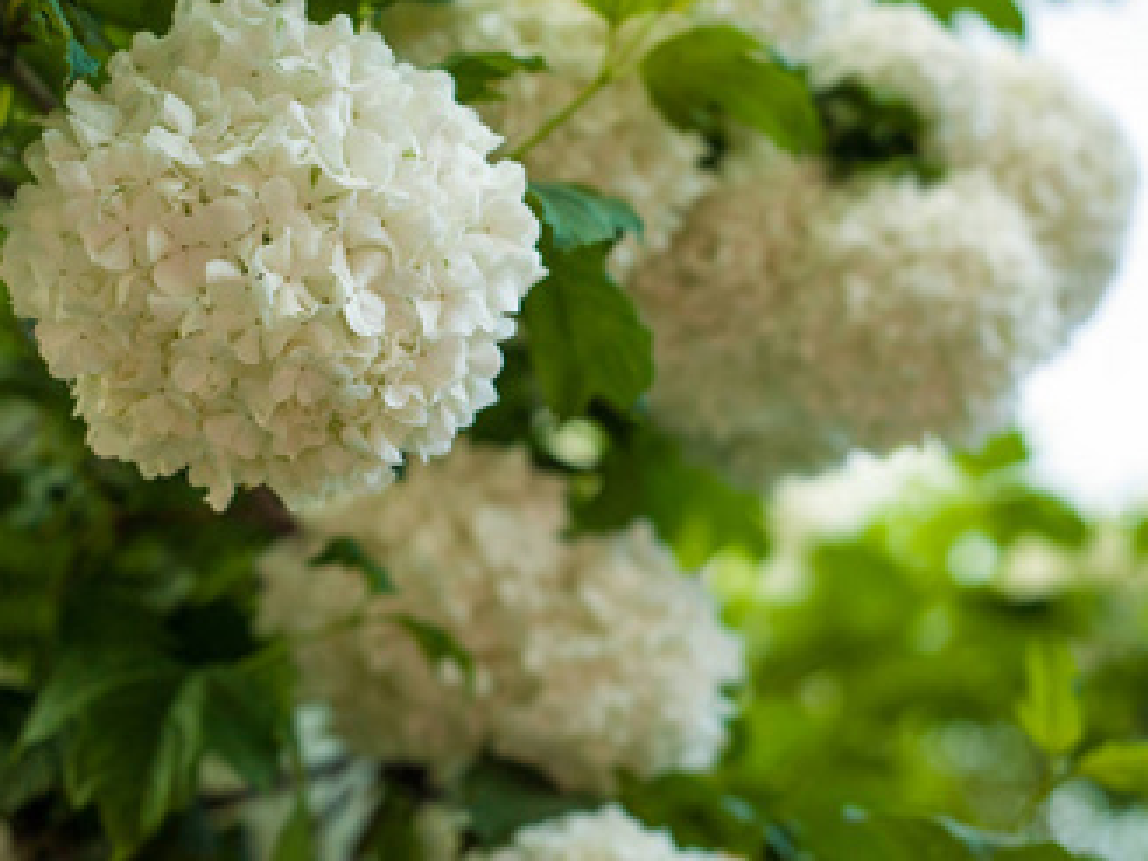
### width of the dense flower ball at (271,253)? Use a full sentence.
The breadth of the dense flower ball at (271,253) is about 7.0cm.

